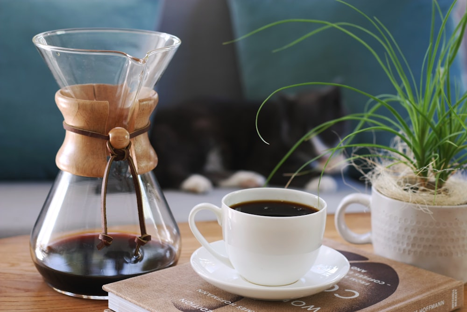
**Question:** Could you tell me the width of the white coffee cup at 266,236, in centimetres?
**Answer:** I'd put it at 11.1cm.

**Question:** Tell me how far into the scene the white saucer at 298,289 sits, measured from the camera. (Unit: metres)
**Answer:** About 0.631m.

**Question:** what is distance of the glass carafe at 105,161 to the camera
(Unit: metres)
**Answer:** 0.684m.

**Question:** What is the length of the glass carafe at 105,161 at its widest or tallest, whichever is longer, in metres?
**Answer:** I'd guess 0.244m.

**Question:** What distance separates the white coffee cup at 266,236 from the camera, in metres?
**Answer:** 0.632m or so.

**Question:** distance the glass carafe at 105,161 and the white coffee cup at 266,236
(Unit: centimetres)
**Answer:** It's about 16.3cm.

